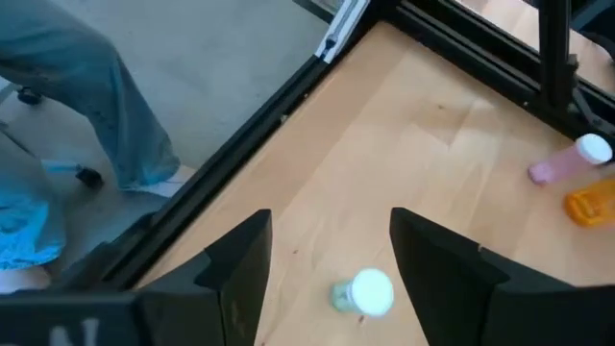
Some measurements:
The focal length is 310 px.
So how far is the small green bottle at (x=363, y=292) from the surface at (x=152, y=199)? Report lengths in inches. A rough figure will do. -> ~40 in
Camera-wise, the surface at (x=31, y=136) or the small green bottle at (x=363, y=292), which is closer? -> The closer one is the small green bottle at (x=363, y=292).
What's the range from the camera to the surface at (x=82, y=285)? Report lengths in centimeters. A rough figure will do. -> Approximately 19 cm.
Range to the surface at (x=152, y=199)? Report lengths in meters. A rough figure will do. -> The depth is 1.04 m.
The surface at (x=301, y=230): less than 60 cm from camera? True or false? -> true
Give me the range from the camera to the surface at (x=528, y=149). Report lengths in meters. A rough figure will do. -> Close to 0.33 m.
